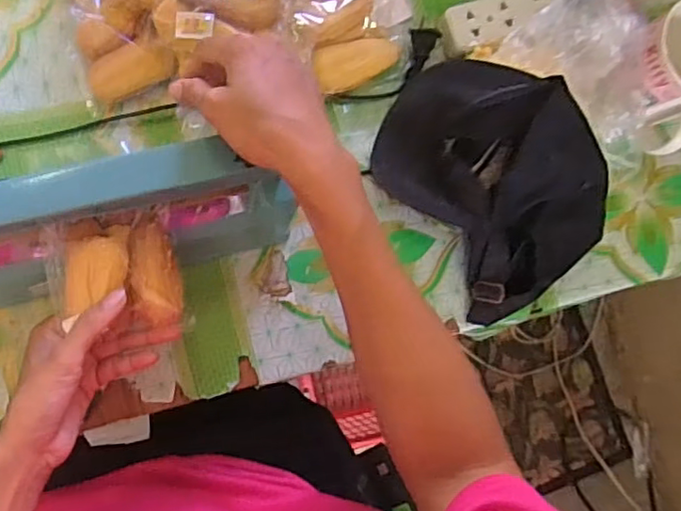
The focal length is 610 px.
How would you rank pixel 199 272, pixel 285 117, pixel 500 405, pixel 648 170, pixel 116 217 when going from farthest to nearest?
1. pixel 500 405
2. pixel 648 170
3. pixel 199 272
4. pixel 116 217
5. pixel 285 117

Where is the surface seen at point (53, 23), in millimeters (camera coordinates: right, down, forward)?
(-248, -198, 501)

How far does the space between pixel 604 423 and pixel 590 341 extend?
162mm

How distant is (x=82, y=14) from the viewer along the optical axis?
485 millimetres

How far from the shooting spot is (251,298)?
0.515 m

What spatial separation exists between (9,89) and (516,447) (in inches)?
42.97

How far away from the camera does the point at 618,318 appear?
1.308 meters

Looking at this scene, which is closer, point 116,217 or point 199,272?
point 116,217

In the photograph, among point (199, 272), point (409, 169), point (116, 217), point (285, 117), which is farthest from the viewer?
point (409, 169)

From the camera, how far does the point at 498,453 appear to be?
0.369 metres

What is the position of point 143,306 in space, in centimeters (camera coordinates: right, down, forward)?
(-14.0, 3.6, 40.8)

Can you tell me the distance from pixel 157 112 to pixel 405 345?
31.0 centimetres

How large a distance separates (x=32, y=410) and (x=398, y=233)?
0.344 m

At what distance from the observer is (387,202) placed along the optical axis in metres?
0.565

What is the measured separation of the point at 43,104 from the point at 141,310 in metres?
0.216

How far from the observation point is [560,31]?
57.7cm

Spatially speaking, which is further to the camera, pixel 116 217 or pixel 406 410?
pixel 116 217

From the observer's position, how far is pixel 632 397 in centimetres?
132.7

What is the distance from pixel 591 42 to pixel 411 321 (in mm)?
341

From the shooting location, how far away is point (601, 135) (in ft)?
1.948

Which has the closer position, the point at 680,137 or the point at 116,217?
the point at 116,217

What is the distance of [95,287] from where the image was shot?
0.396 m

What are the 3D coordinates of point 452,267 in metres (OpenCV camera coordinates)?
(0.094, 0.014, 0.579)
